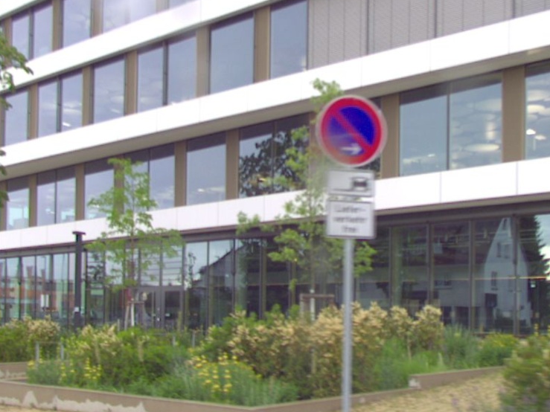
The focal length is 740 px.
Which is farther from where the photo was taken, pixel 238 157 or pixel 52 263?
pixel 52 263

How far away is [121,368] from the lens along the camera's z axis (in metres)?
12.5

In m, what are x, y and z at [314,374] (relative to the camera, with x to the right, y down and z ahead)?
(0.54, 2.24, 9.97)

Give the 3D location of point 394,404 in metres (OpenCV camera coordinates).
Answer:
(1.76, 2.82, 10.68)

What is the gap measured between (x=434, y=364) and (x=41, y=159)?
1141 inches

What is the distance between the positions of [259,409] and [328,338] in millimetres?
1949

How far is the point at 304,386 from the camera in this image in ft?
36.9

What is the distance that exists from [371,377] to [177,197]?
24.9 meters

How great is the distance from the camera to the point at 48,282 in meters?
42.0

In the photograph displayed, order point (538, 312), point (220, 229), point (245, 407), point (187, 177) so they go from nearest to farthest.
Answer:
point (538, 312), point (245, 407), point (220, 229), point (187, 177)

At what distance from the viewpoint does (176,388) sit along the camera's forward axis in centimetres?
1097

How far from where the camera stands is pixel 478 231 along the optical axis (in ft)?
19.6

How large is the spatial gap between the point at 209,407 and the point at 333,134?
18.8ft

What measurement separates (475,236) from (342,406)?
4.81 meters

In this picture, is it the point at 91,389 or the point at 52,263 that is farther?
the point at 52,263

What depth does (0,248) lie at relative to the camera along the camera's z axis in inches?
1754

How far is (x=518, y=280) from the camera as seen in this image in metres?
24.9

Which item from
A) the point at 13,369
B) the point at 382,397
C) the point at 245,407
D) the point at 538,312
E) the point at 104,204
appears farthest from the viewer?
the point at 104,204

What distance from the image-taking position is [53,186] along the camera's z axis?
4568 cm

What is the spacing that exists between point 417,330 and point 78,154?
24493 millimetres

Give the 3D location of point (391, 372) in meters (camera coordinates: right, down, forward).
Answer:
(1.91, 2.67, 12.03)

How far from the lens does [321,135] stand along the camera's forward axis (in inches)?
253

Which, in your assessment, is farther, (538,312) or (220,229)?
(220,229)
